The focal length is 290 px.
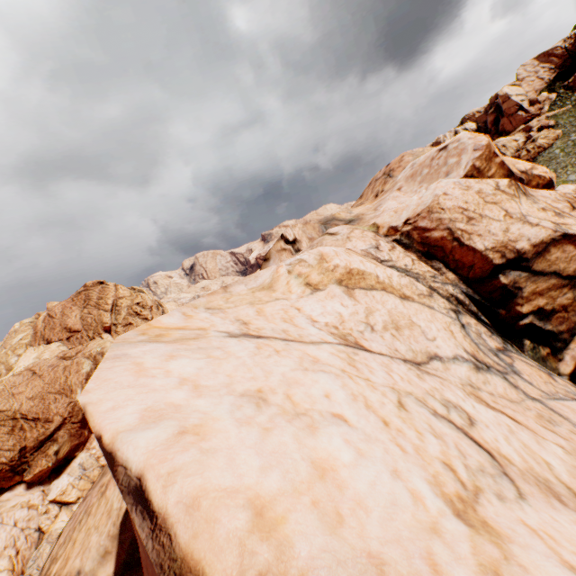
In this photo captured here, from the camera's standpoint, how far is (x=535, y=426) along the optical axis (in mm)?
6039

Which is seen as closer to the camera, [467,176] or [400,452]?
[400,452]

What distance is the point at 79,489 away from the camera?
44062 millimetres

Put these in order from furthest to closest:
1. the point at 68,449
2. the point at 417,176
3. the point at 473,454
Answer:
the point at 68,449
the point at 417,176
the point at 473,454

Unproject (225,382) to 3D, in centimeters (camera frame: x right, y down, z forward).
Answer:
(-79, 120, 365)

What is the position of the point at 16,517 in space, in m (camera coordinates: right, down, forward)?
(-36.48, 30.79, 38.72)

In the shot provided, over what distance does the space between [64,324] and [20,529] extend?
30826 mm

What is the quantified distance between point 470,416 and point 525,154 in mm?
68203

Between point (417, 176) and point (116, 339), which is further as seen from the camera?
point (417, 176)

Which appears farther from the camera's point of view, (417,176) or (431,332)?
(417,176)

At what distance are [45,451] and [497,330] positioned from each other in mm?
58136

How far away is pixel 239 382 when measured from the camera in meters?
3.72

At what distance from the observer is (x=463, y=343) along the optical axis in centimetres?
895

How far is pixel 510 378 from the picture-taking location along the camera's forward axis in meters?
8.26

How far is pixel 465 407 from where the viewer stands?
5570mm

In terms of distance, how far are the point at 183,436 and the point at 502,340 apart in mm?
12673

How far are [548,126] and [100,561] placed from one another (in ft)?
273

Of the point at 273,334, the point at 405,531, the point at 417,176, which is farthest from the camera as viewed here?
the point at 417,176

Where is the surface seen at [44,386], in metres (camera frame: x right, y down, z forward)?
(-36.69, 14.85, 43.41)

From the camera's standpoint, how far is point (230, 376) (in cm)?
383

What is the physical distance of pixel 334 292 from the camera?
346 inches

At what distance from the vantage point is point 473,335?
10.1 meters

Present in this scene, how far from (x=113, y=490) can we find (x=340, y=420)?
11197mm
